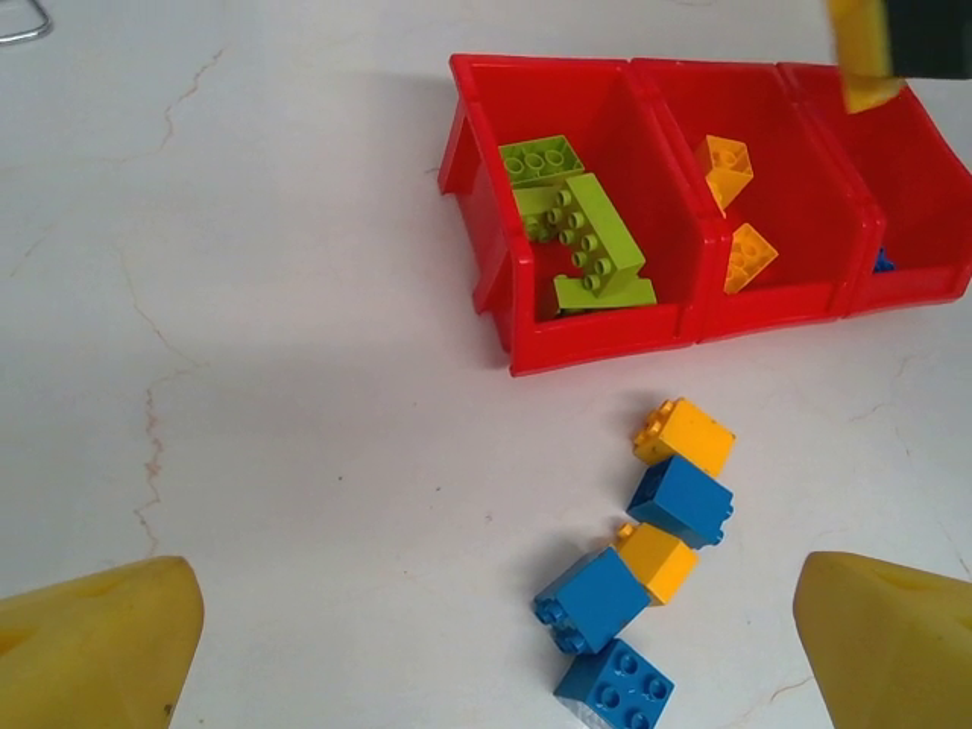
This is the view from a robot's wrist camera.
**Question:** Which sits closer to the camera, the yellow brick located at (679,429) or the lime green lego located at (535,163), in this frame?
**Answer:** the yellow brick

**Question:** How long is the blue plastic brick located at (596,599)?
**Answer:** 1.9 inches

